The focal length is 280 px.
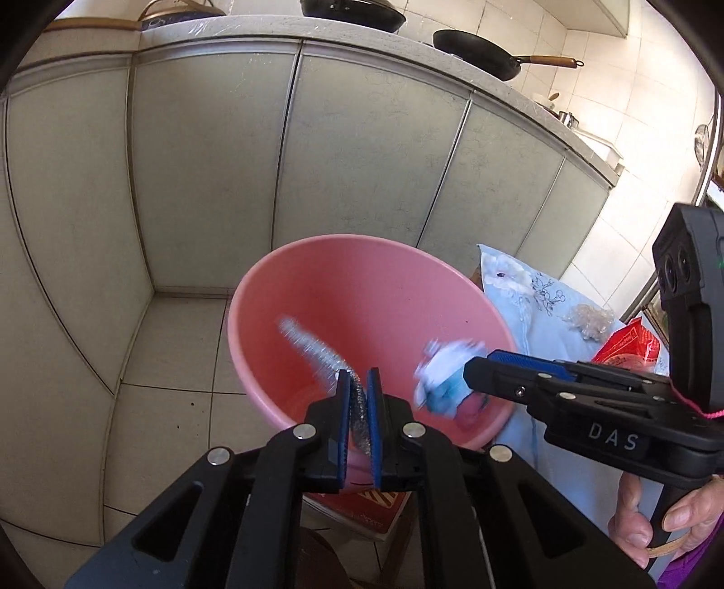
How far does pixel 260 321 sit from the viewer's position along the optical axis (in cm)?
20.8

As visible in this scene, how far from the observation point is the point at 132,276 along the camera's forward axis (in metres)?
0.55

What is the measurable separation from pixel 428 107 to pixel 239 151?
426 mm

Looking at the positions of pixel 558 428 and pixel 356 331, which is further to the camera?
pixel 356 331

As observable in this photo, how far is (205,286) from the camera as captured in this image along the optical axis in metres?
0.72

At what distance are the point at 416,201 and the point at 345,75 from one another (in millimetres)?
360

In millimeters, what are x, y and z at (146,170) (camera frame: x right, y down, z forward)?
(-494, -317, 445)

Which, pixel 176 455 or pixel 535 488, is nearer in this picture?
pixel 535 488

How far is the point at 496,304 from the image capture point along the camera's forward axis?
0.27 meters

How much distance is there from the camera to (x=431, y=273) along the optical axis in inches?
10.97

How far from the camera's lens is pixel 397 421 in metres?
0.09

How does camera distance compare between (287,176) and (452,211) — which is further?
(452,211)

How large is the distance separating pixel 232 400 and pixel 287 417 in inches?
21.79

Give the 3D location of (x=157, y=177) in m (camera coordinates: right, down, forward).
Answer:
(-0.470, -0.302, 0.468)

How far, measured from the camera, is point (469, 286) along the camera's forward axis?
10.09 inches

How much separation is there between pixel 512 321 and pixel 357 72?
1.775 feet

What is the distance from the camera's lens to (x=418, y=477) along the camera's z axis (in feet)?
0.21

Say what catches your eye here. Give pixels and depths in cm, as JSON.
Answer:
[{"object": "pink bucket", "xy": [271, 290], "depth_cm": 22.4}, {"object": "tiled floor", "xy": [172, 362], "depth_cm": 59.5}]
